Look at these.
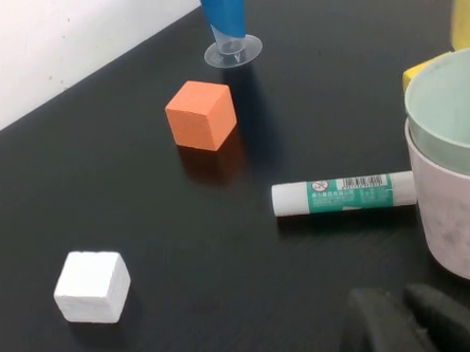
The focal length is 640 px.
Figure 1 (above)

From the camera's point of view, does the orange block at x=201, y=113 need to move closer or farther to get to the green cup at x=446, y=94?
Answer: closer
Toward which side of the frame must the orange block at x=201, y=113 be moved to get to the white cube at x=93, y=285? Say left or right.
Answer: left
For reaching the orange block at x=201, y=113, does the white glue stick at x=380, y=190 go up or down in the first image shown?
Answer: up
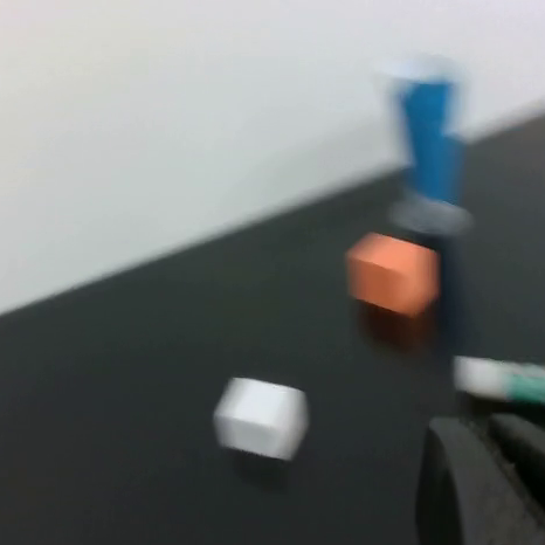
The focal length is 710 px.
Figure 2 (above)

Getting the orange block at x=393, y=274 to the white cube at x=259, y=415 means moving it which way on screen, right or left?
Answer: left
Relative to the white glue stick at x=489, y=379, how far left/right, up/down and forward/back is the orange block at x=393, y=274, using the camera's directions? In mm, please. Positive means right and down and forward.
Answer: [-36, -63, 75]
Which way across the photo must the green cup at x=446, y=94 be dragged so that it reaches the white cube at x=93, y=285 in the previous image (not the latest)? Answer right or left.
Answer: left
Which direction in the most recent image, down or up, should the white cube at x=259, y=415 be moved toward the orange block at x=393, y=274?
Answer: up
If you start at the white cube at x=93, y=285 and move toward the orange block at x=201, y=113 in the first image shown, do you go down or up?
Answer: up
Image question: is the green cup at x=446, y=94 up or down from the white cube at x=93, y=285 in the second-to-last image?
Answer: up
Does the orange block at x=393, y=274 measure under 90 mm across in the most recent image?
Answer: Yes
